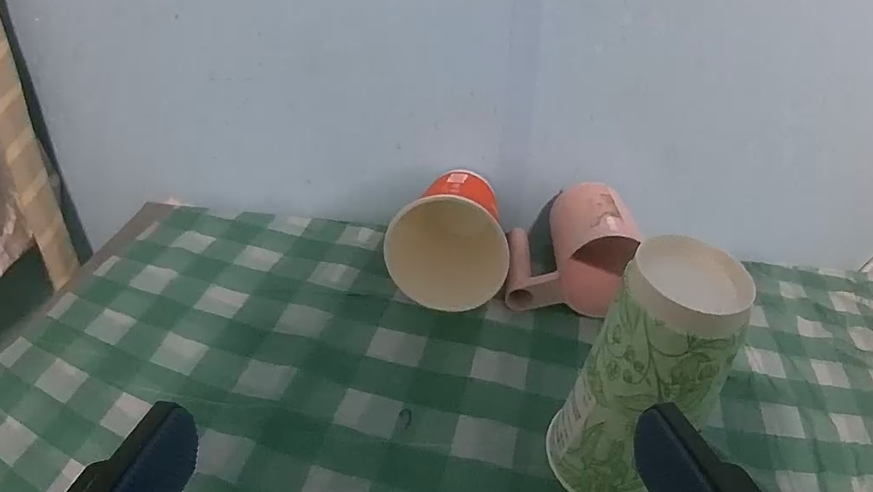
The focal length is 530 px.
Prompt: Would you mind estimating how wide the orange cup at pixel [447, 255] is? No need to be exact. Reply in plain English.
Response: A gripper closing on the orange cup at pixel [447, 255] needs an opening of about 9 cm.

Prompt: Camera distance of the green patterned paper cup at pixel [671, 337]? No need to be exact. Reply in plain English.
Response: The depth of the green patterned paper cup at pixel [671, 337] is 20 cm.

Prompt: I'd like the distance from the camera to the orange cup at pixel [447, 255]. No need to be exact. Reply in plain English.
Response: As far as I can tell, the orange cup at pixel [447, 255] is 38 cm from the camera.

